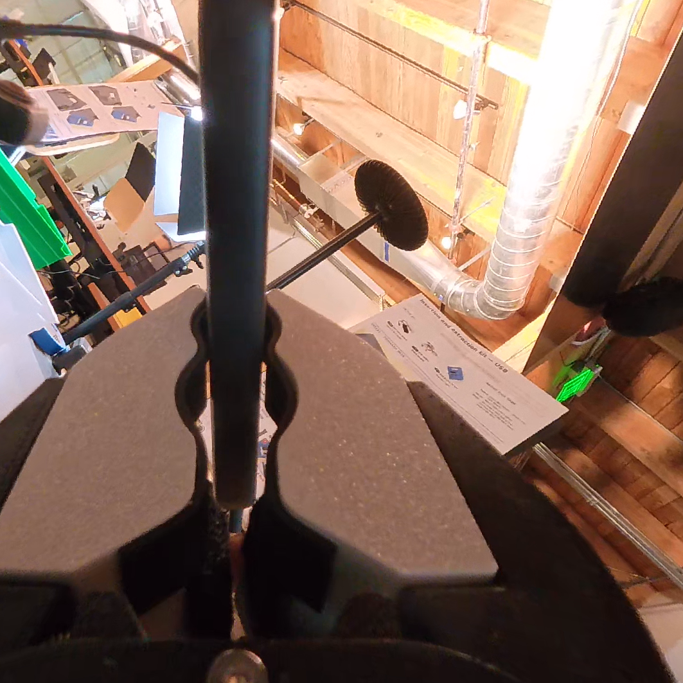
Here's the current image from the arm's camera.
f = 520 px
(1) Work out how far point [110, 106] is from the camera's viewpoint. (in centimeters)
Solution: Somewhere near 129 centimeters.
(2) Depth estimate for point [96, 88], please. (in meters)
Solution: The depth is 1.32 meters.
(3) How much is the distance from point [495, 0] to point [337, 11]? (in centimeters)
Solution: Roughly 168 centimeters.
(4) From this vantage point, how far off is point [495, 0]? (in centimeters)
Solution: It's about 296 centimeters away.
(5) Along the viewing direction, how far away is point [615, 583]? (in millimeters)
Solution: 73 millimeters.
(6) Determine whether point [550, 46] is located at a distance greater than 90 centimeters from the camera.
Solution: yes
